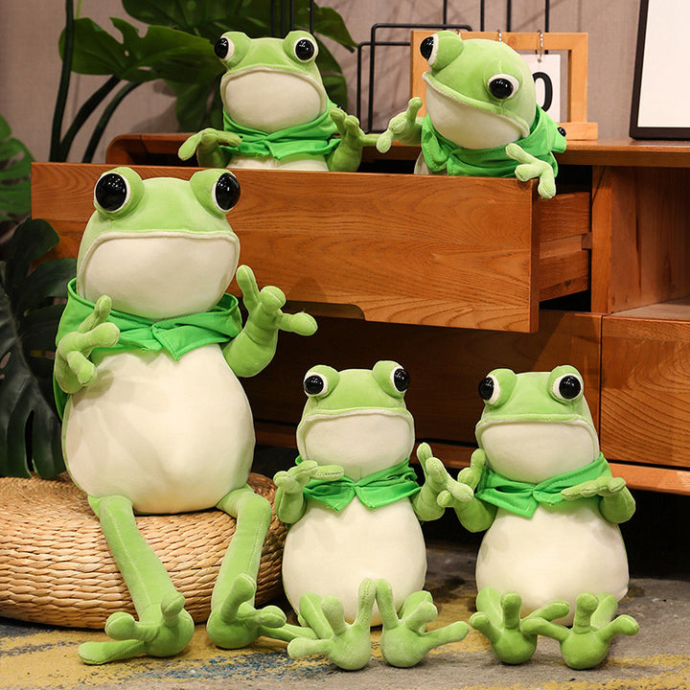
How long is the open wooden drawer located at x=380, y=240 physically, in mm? 784 millimetres
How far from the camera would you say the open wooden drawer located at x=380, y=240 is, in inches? 91.0 inches
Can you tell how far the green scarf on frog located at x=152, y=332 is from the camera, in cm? 227.1 centimetres
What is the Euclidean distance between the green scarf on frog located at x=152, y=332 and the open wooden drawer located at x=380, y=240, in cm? 34.2 centimetres
